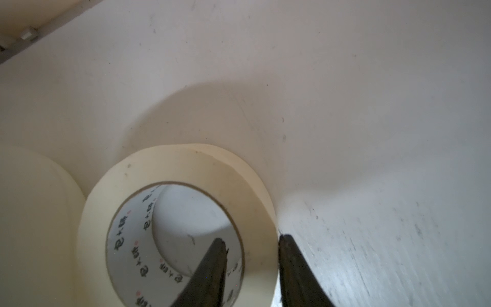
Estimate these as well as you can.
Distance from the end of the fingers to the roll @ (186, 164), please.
approximately 0.055 meters
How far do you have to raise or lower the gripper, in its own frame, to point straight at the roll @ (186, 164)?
up: 0.043 meters
